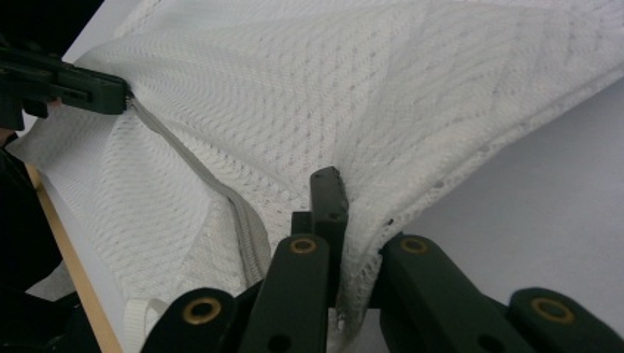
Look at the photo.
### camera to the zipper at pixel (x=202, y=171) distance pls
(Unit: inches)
7.4 in

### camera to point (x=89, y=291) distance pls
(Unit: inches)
8.2 in

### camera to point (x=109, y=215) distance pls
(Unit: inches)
8.3 in

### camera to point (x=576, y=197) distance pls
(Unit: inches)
4.1 in

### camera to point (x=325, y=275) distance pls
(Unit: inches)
2.4 in

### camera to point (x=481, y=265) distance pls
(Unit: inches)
4.3 in

